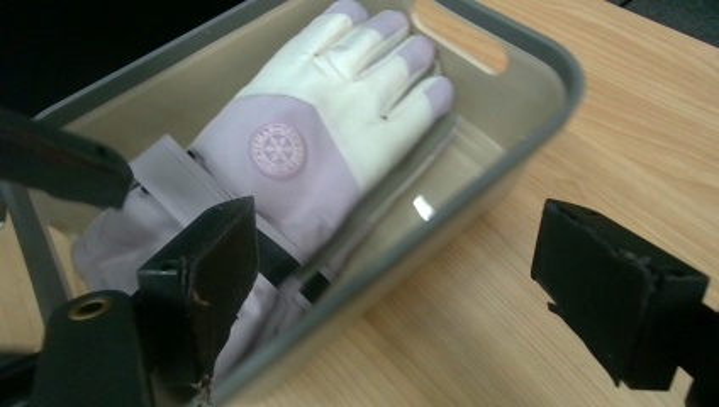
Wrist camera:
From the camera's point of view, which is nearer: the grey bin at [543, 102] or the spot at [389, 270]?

I'd say the spot at [389, 270].

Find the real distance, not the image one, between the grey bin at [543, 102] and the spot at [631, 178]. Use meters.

My estimate is 0.10 m.

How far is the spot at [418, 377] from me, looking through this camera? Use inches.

The spot at [418, 377] sits about 8 in away.

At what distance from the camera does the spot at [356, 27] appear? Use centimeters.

24 cm from the camera.

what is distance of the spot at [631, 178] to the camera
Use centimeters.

About 25 cm from the camera.

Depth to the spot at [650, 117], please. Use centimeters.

Somewhere near 27 cm.

